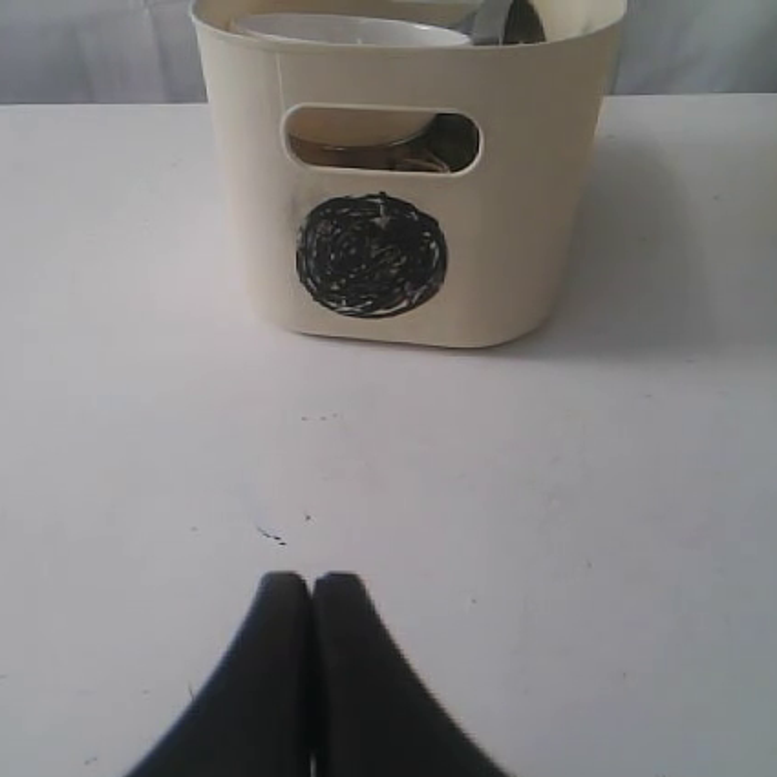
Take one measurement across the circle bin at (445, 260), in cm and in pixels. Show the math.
Actual span ≈ 15.1 cm
Edges: (223, 173), (584, 173)
Apparent span = 584 − 223 = 361 px
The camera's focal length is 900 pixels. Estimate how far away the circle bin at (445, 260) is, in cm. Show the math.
Depth = focal length × actual span ÷ apparent span = 900 × 15.1 ÷ 361 = 37.6 cm
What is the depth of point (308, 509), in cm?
34.5
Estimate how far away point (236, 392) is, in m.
0.406
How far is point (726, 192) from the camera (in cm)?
53.6
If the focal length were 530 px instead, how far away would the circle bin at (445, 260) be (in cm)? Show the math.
Depth = focal length × actual span ÷ apparent span = 530 × 15.1 ÷ 361 = 22.2 cm
